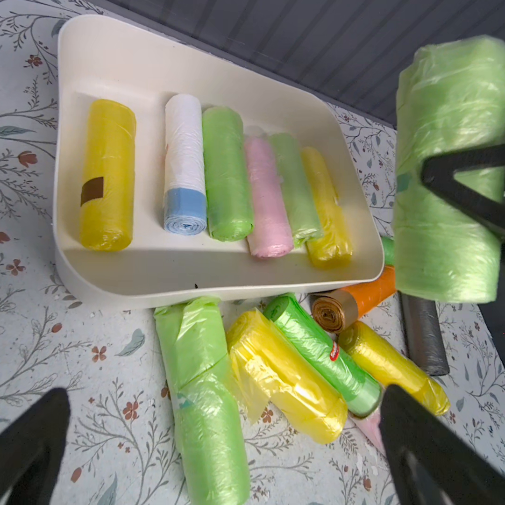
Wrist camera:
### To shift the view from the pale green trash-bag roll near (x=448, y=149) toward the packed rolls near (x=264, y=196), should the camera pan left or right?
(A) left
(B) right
A

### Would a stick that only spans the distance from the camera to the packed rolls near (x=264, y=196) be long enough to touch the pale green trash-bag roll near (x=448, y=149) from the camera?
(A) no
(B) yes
B

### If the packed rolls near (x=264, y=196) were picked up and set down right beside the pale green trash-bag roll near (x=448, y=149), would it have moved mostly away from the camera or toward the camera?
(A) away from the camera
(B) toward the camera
B

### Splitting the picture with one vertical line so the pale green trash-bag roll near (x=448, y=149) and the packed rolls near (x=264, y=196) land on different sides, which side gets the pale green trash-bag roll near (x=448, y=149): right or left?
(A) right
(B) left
A

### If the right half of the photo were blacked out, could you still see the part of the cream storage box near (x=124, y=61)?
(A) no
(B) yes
B

